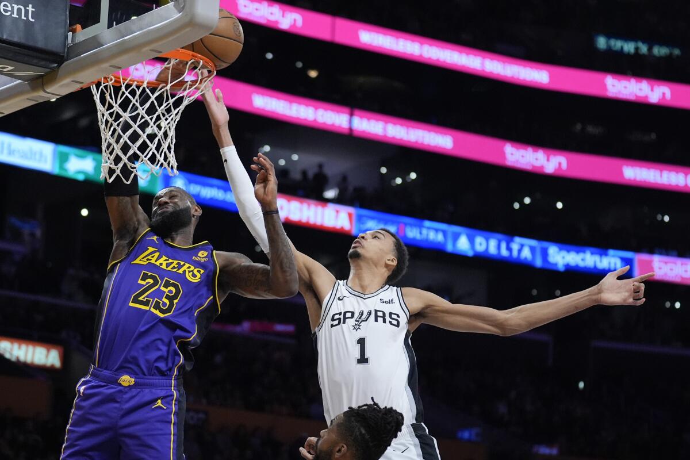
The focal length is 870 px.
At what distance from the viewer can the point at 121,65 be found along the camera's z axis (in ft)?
12.1

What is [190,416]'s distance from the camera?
13.4 meters

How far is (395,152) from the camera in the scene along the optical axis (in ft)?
86.0

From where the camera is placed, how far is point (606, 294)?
14.1 feet

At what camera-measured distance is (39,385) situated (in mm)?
12688

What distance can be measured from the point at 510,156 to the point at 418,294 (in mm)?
19014

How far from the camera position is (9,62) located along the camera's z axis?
3.78 meters

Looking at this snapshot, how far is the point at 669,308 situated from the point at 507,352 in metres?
5.64

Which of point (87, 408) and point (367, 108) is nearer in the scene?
point (87, 408)

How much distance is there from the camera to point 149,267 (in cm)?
416

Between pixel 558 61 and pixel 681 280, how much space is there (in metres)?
6.88

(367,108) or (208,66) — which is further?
(367,108)

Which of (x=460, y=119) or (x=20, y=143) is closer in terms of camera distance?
(x=20, y=143)

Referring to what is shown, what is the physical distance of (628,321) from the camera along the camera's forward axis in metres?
25.5

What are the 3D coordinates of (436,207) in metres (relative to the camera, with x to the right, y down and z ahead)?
(2.53, -0.63, 24.02)

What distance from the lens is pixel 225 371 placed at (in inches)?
622

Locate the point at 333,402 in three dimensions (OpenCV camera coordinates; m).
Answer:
(-0.06, 0.87, 4.40)

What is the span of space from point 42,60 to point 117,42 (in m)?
0.41

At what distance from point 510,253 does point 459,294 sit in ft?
14.3

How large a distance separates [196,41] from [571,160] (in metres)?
20.4

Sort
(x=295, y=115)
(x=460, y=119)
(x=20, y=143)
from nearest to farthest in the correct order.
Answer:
(x=20, y=143) → (x=295, y=115) → (x=460, y=119)

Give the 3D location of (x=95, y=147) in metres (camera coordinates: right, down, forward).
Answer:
(-5.26, -1.74, 18.25)

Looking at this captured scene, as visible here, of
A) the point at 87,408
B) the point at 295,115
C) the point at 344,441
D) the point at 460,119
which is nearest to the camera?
the point at 344,441
